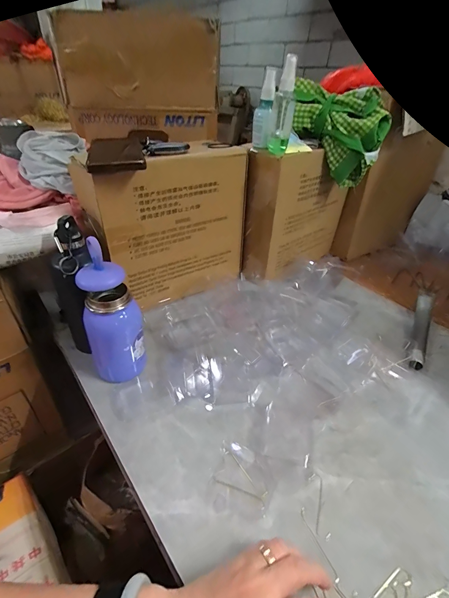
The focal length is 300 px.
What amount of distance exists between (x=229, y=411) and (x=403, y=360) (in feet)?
0.997

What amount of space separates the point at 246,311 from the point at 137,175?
307 millimetres

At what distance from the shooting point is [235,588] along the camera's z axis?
240 mm

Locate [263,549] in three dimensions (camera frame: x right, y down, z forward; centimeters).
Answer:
(3.4, 22.2, 26.7)

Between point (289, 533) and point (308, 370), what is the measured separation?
224 millimetres

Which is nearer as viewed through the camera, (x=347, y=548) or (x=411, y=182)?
(x=347, y=548)

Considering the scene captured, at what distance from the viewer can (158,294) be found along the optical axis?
0.605 m

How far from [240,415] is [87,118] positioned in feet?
2.362

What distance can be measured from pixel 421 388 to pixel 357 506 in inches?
8.96

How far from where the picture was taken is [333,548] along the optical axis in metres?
0.306

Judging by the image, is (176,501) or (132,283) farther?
(132,283)

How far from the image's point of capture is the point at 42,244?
432 millimetres

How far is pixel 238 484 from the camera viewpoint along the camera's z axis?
1.152ft

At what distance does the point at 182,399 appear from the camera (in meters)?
0.445

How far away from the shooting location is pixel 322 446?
0.390 m

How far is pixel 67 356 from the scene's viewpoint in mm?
515

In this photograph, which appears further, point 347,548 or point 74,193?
point 74,193

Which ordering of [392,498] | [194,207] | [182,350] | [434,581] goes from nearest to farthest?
1. [434,581]
2. [392,498]
3. [182,350]
4. [194,207]

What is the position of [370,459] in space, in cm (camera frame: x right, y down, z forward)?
(18.3, 20.2, 38.0)

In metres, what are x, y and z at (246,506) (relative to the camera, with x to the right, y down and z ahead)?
(0.024, 0.229, 0.332)

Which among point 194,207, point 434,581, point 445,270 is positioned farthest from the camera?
point 445,270

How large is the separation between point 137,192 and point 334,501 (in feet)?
1.617

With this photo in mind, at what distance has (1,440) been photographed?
590mm
